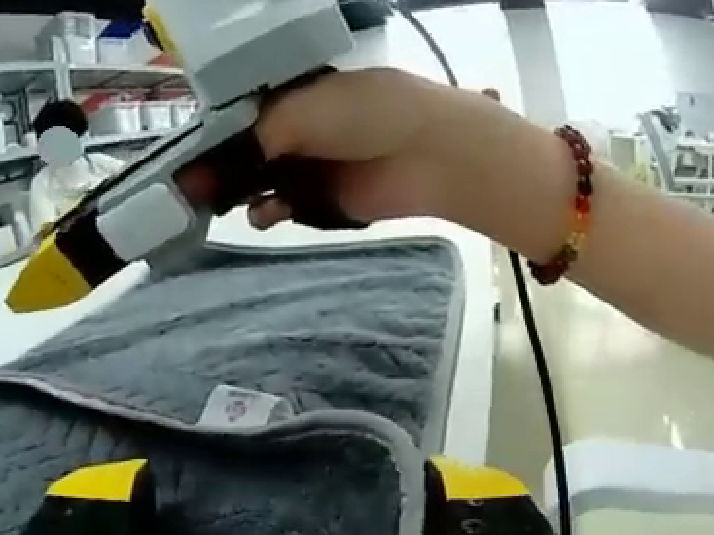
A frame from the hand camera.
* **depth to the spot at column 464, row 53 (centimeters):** 461
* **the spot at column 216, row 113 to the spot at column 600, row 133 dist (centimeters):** 565
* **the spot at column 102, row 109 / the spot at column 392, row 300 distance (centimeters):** 316
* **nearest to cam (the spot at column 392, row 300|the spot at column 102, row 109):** spot at column 392, row 300
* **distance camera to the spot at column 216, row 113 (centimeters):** 13
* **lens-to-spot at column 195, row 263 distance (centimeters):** 44
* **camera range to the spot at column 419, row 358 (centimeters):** 21
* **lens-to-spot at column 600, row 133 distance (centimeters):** 444
